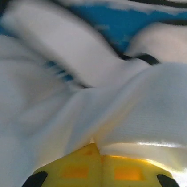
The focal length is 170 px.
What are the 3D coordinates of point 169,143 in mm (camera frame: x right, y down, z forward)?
(39, 25, 87)

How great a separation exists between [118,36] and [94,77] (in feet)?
0.159

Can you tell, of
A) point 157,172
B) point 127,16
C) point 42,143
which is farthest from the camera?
point 127,16

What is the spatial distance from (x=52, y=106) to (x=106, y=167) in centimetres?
10.1

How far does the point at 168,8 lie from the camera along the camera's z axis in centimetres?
17.3

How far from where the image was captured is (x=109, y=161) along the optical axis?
7.3 cm

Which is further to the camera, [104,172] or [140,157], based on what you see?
[140,157]

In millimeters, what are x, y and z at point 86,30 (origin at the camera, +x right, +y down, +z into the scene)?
(-7, -60, 165)

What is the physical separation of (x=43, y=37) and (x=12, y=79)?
1.84 inches

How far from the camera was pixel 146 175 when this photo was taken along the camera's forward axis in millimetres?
63

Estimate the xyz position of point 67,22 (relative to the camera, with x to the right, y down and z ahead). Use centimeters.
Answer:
(-2.4, -6.6, 16.1)

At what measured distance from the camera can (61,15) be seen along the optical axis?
0.161 m

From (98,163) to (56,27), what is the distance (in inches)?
5.15

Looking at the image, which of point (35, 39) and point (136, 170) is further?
point (35, 39)

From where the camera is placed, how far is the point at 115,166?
70mm

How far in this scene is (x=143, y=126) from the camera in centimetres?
8.9

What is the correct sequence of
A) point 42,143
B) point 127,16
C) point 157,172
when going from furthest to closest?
point 127,16, point 42,143, point 157,172

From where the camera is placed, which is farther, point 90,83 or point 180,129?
point 90,83

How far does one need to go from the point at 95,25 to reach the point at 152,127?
0.117 m

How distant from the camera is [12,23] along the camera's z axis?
0.514 ft

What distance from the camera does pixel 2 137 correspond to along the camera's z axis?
0.514ft

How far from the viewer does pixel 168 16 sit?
0.573 feet

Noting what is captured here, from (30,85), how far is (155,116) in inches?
4.53
